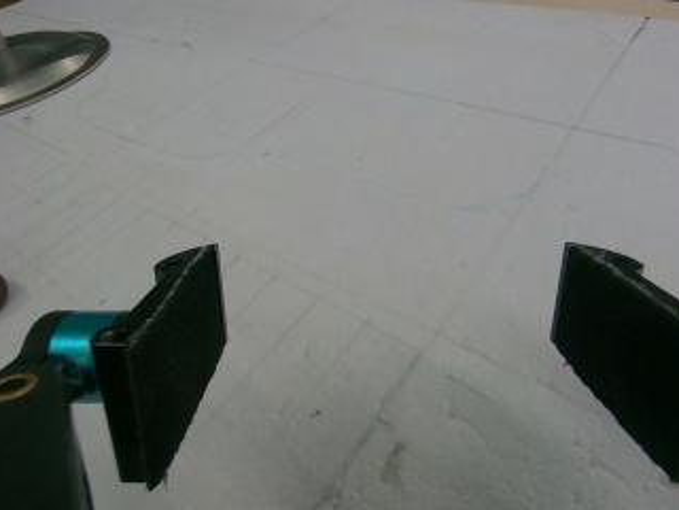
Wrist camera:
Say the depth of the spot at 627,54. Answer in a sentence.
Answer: Measured from the camera, the spot at 627,54 is 23.8 centimeters away.
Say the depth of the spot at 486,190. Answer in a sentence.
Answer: Measured from the camera, the spot at 486,190 is 18.1 centimeters away.
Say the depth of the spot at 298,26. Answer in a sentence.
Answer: Measured from the camera, the spot at 298,26 is 33.2 centimeters away.
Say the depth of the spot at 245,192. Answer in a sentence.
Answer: Measured from the camera, the spot at 245,192 is 20.2 centimeters away.
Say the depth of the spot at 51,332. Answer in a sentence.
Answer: Measured from the camera, the spot at 51,332 is 7.4 centimeters away.
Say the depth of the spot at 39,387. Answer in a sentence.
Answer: Measured from the camera, the spot at 39,387 is 6.0 centimeters away.
